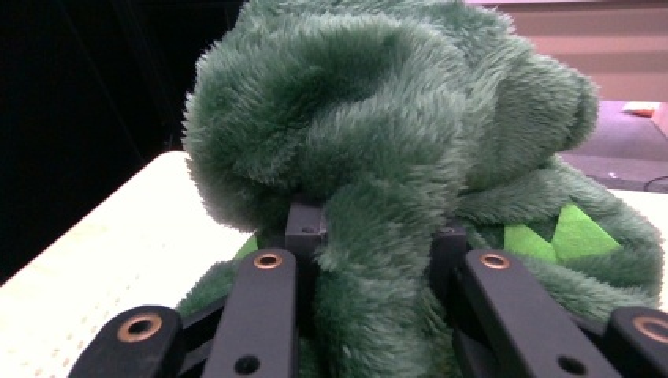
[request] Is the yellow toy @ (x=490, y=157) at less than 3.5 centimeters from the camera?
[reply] no yellow toy in this image
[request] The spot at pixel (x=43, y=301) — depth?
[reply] around 36.8 centimeters
